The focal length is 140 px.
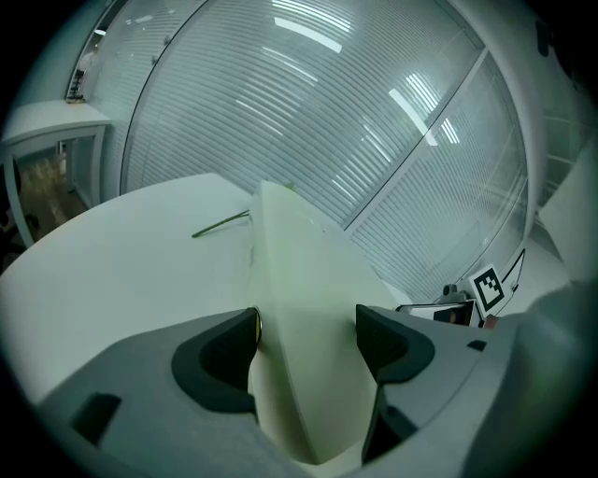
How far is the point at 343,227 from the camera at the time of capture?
21.25 inches

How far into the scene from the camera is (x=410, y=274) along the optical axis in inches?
25.52

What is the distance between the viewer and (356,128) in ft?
1.234

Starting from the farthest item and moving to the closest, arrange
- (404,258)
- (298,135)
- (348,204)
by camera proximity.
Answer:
(404,258), (348,204), (298,135)

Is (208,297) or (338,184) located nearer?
(208,297)

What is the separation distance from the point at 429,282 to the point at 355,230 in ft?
2.257

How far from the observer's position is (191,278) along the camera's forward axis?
0.482 feet

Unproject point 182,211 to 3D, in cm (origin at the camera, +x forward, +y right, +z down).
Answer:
(20.8, -21.3, -4.9)

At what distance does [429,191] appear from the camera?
0.455 meters

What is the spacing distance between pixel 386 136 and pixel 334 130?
0.624ft

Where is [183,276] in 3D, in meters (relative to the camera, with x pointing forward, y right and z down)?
(0.142, -0.145, 0.047)

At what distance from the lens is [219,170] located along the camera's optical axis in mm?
432

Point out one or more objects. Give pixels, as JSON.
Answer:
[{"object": "folder", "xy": [304, 309]}]

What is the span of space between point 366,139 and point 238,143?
1.405 ft

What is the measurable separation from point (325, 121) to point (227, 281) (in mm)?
505

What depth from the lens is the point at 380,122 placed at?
1.182 feet

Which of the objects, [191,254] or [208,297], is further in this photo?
[191,254]

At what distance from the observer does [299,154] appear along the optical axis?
1.379 feet
